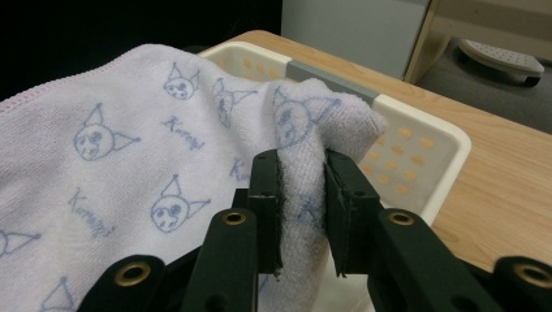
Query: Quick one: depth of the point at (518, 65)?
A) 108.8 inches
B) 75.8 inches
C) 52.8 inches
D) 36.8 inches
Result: C
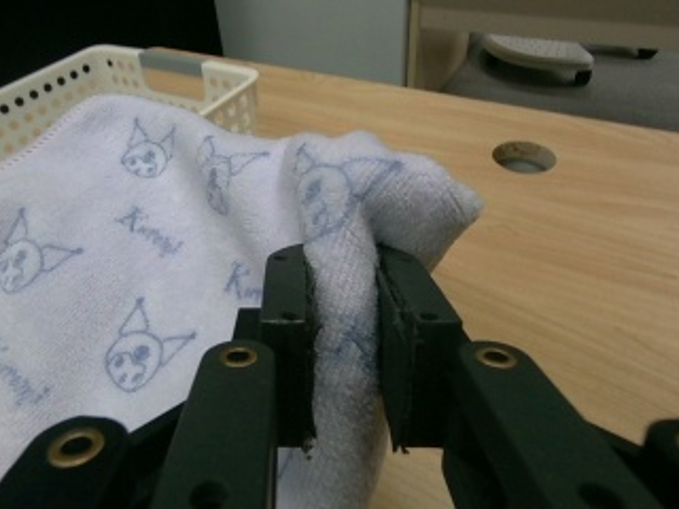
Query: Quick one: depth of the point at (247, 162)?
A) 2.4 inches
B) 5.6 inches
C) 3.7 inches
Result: B
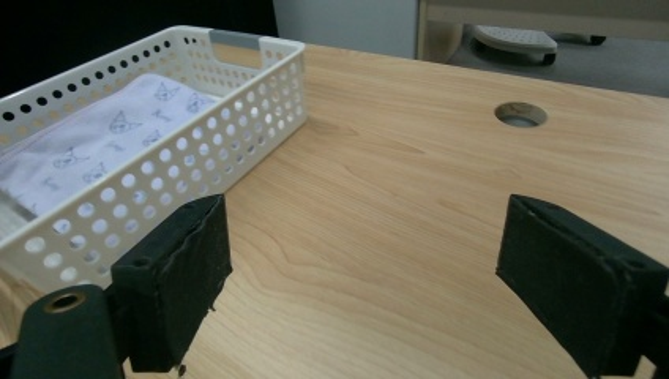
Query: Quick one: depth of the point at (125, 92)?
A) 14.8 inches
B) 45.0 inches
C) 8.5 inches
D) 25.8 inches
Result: A
